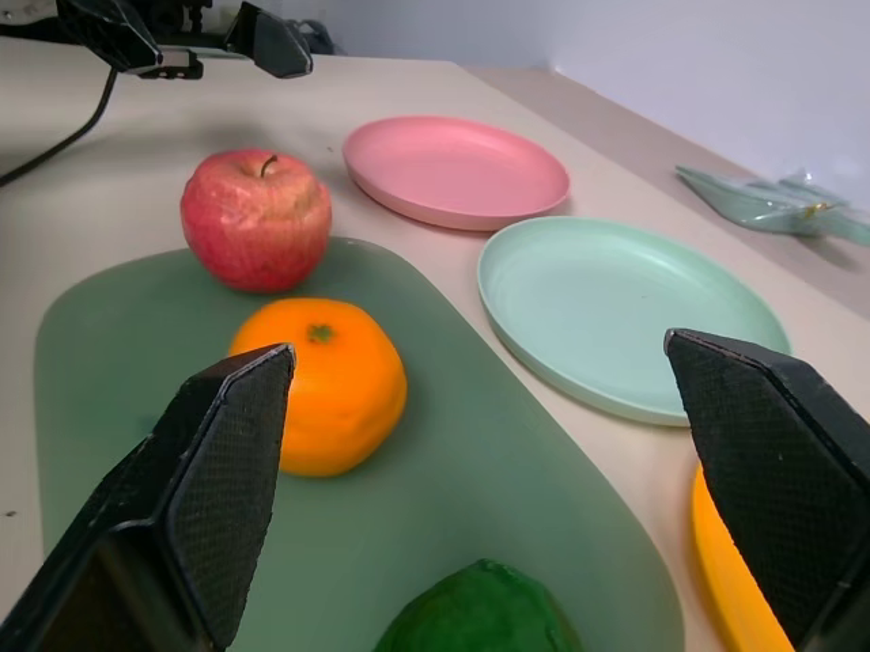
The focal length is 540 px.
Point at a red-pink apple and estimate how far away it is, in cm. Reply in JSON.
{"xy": [254, 207], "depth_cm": 26.3}
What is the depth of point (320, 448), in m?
0.198
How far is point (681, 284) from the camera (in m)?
0.380
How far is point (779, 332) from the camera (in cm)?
33.4
